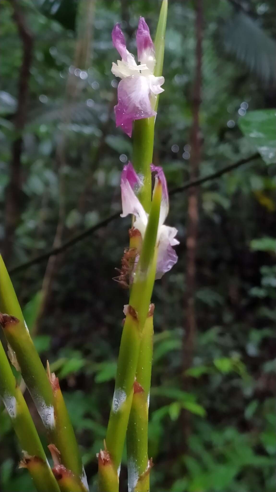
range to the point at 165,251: 145 mm
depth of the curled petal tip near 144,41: 145 mm
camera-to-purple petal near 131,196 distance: 139 mm
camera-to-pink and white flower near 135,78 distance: 143 mm
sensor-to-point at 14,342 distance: 131 mm
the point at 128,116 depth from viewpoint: 141 mm
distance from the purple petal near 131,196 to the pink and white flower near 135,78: 40 mm
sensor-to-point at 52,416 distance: 137 mm
